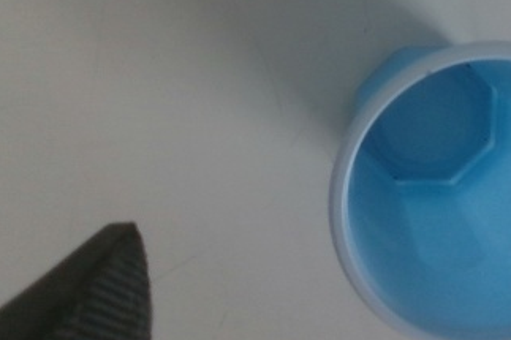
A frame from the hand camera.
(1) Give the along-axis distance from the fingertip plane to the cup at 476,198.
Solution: About 3.4 inches, forward only.
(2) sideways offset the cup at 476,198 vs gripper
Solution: Something like 1.3 inches to the right.
